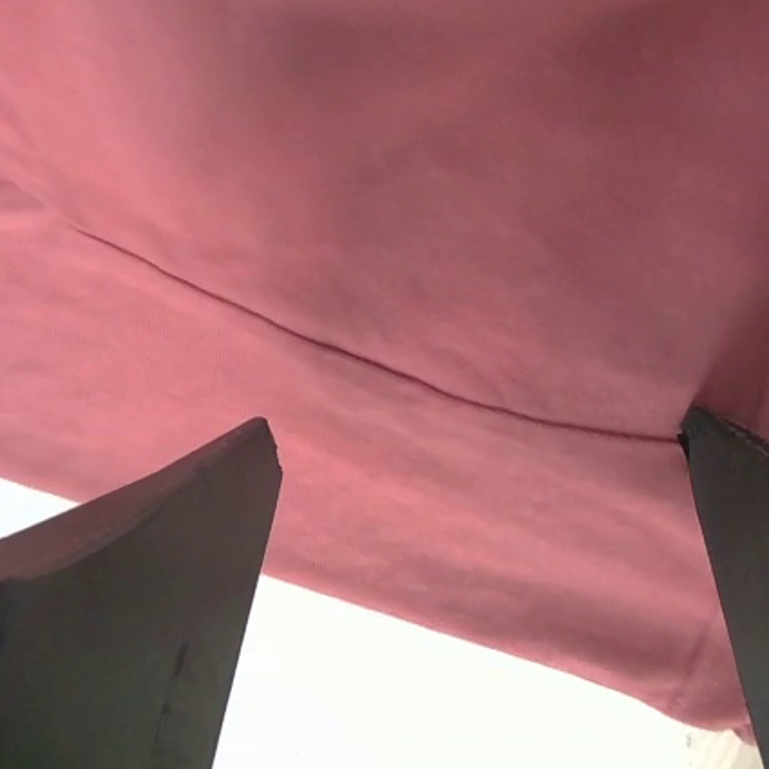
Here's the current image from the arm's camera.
Is the pink-red cloth at 456,189 still farther away than 0.6 inches along the line the tool tip is pointing? Write 1 for yes and 0 for no. -> 1
